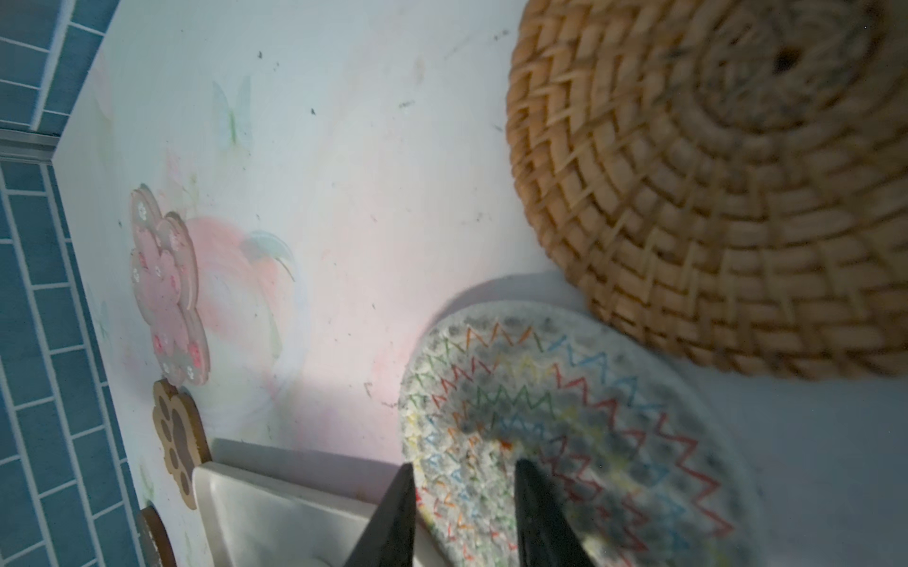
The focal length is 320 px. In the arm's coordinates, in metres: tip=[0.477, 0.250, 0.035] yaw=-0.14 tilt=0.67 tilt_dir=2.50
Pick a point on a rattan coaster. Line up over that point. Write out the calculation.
Rattan coaster: pixel (712, 171)
Spot straight below the gripper: (481, 454)
Gap right in the picture ~ 0.052 m
Gap up in the picture ~ 0.077 m
Picture right, in the arm's axes = (cos(yaw), sin(yaw)) = (cos(-0.14), sin(-0.14)) = (0.990, -0.140)
Picture up, in the arm's axes = (-sin(yaw), cos(yaw)) = (0.140, 0.990)
Move = gap right * picture right + gap up * picture up = 0.052 * (0.990, -0.140) + 0.077 * (0.140, 0.990) = (0.062, 0.069) m
Target = tip + move = (0.477, 0.250) + (0.062, 0.069) = (0.539, 0.319) m
Distance to move = sqrt(0.062**2 + 0.069**2) = 0.093 m
Lined up before the move (within 0.02 m)? 0.093 >= 0.02, so no
